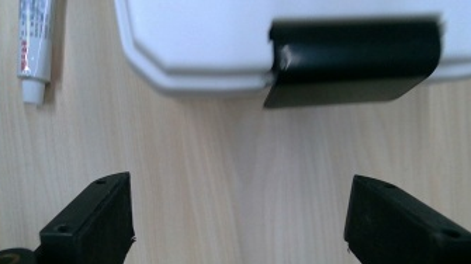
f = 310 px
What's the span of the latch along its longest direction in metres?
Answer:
Approximately 0.066m.
